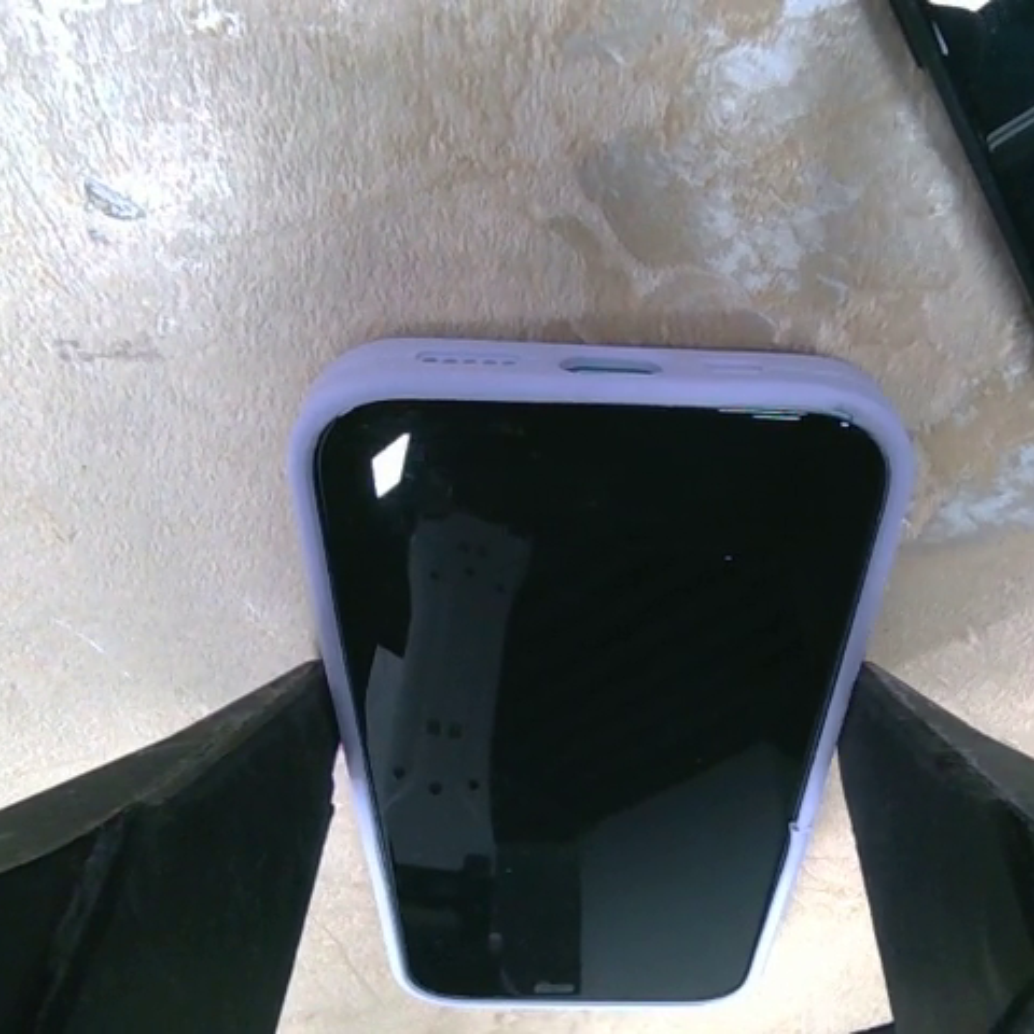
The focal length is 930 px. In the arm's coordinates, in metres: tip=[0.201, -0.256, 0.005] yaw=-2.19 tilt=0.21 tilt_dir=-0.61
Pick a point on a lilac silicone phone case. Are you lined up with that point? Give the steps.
Lilac silicone phone case: at (595, 369)
Going straight down, the gripper lands at: (589, 676)
Error right in the picture ≈ 0.003 m
Error up in the picture ≈ 0.058 m
Picture right, in the arm's axes = (cos(yaw), sin(yaw)) = (cos(-2.19), sin(-2.19)) = (-0.580, -0.814)
Picture up, in the arm's axes = (-sin(yaw), cos(yaw)) = (0.814, -0.580)
Move = error right * picture right + error up * picture up = 0.003 * (-0.580, -0.814) + 0.058 * (0.814, -0.580) = (0.045, -0.036) m
Goal = tip + move = (0.201, -0.256) + (0.045, -0.036) = (0.246, -0.292) m
Distance to move = sqrt(0.045^2 + (-0.036)^2) = 0.058 m
Lined up (within 0.02 m)? 0.058 >= 0.02, so no
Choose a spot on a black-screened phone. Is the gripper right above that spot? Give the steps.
Black-screened phone: at (606, 668)
Going straight down, the gripper lands at: (589, 676)
Error right in the picture ≈ 0.003 m
Error up in the picture ≈ 0.015 m
Picture right, in the arm's axes = (cos(yaw), sin(yaw)) = (cos(-2.19), sin(-2.19)) = (-0.580, -0.814)
Picture up, in the arm's axes = (-sin(yaw), cos(yaw)) = (0.814, -0.580)
Move = error right * picture right + error up * picture up = 0.003 * (-0.580, -0.814) + 0.015 * (0.814, -0.580) = (0.010, -0.011) m
Goal = tip + move = (0.201, -0.256) + (0.010, -0.011) = (0.211, -0.267) m
Distance to move = sqrt(0.010^2 + (-0.011)^2) = 0.015 m
Lined up (within 0.02 m)? 0.015 < 0.02, so yes
